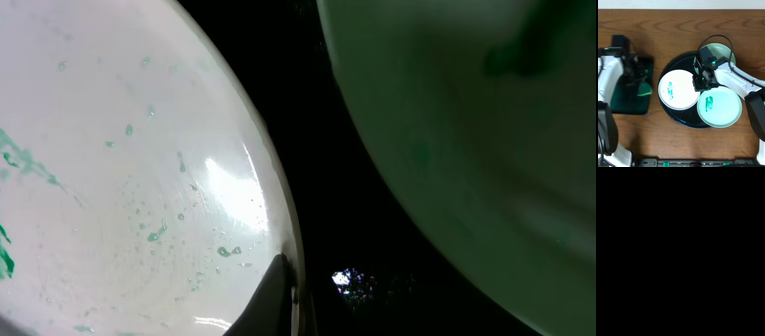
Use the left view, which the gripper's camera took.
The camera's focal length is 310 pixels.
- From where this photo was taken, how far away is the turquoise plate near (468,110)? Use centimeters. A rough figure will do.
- 7 centimeters.
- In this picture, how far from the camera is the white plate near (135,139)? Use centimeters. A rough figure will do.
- 9 centimeters.
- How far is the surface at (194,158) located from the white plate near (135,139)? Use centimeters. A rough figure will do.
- 2 centimeters.
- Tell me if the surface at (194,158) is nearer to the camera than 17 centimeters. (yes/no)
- Yes.
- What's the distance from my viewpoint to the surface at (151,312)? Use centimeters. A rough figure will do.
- 12 centimeters.
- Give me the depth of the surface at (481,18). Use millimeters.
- 66 millimeters.
